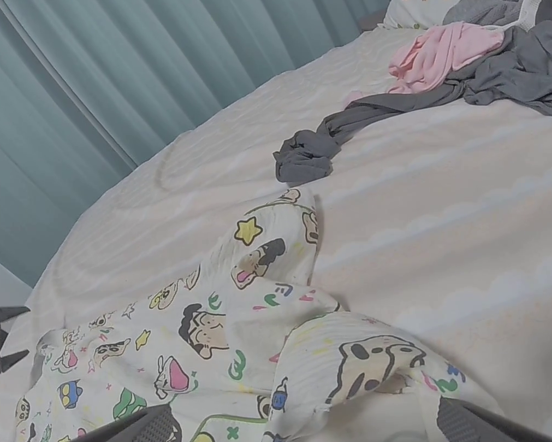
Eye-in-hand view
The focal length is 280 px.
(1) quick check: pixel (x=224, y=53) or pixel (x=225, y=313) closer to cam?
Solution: pixel (x=225, y=313)
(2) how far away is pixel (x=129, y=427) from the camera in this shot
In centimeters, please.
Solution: 6.2
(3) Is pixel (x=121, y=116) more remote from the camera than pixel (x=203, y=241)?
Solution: Yes
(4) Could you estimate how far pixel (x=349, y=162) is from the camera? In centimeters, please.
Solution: 30.8
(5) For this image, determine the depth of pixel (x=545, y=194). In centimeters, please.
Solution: 15.1
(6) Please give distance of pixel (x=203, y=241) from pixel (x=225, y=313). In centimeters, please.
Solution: 16.4
